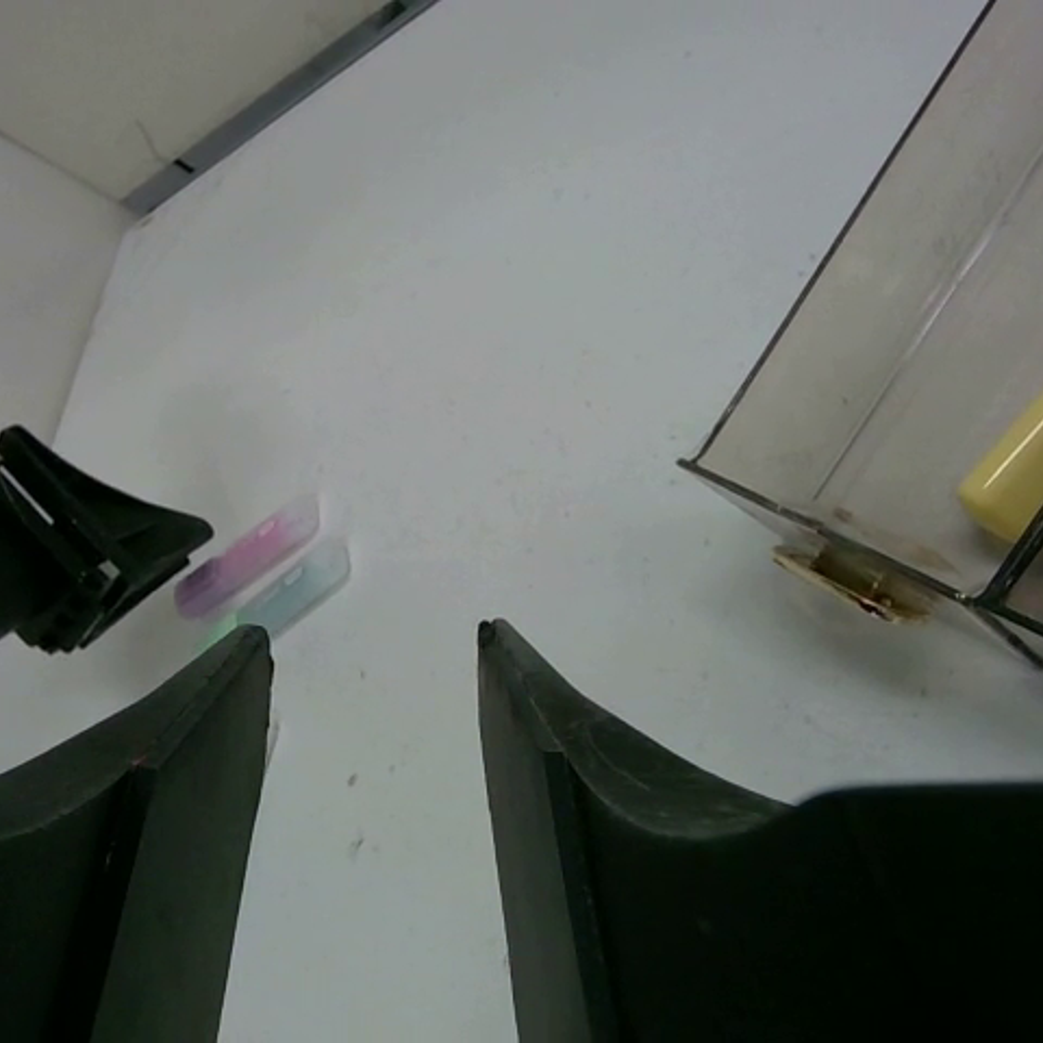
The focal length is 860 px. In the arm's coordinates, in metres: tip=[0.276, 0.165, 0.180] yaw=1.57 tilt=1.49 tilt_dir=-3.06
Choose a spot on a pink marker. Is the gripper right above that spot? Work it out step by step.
Pink marker: pixel (292, 526)
Spot straight below the gripper: (781, 804)
Error right in the picture ≈ -0.221 m
Error up in the picture ≈ 0.192 m
Picture right, in the arm's axes = (cos(yaw), sin(yaw)) = (cos(1.57), sin(1.57)) = (0.001, 1.000)
Picture up, in the arm's axes = (-sin(yaw), cos(yaw)) = (-1.000, 0.001)
Move = error right × picture right + error up × picture up = -0.221 × (0.001, 1.000) + 0.192 × (-1.000, 0.001) = (-0.192, -0.221) m
New position = tip + move = (0.276, 0.165) + (-0.192, -0.221) = (0.084, -0.056) m
Distance to move = √((-0.192)² + (-0.221)²) = 0.293 m
Lined up (within 0.02 m)? 0.293 ≥ 0.02, so no
